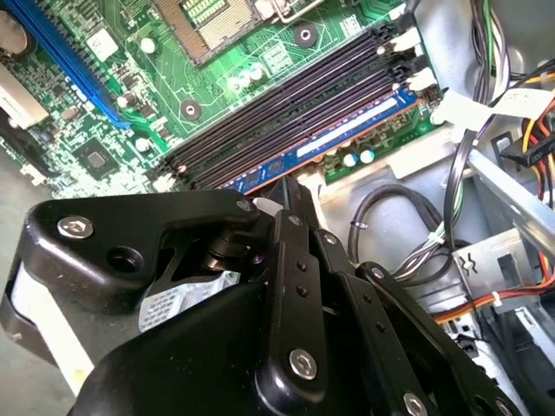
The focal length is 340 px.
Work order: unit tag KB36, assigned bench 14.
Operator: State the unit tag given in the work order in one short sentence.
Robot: The unit tag is KB36.
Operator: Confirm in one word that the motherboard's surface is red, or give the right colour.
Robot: Green.
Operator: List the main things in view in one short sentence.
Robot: A motherboard with memory slots and a CPU socket, bundled cables, a metal case and a black gripper are in view.
Operator: Which is the closer of the two, point x=124, y=333 or the board at pixel x=131, y=113?
Robot: Point x=124, y=333.
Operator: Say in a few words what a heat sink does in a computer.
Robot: Draws heat away from components.
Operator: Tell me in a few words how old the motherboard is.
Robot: Can't tell from the photo.
